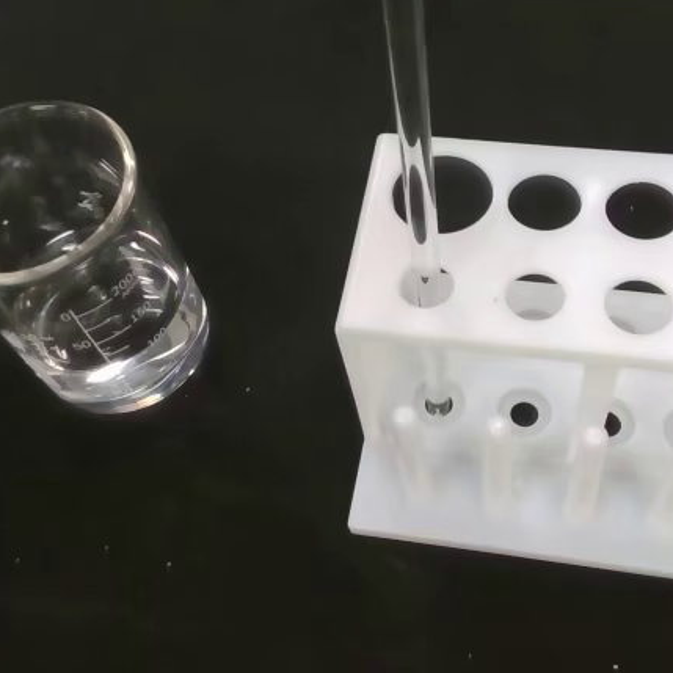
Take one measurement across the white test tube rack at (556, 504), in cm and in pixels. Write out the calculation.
Actual size ~ 13.2 cm
Opposite edges: (617, 568), (647, 154)
Size in the image = sqrt((647 - 617)**2 + (568 - 154)**2) = 415 px
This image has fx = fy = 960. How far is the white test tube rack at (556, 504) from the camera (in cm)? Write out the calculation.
Depth = focal length * actual size / size in the image = 960 * 13.2 / 415 = 30.5 cm
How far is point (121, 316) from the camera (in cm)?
30.7
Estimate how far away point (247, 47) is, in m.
0.443
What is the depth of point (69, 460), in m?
0.343
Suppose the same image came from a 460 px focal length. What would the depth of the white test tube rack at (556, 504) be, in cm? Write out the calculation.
Depth = focal length * actual size / size in the image = 460 * 13.2 / 415 = 14.6 cm
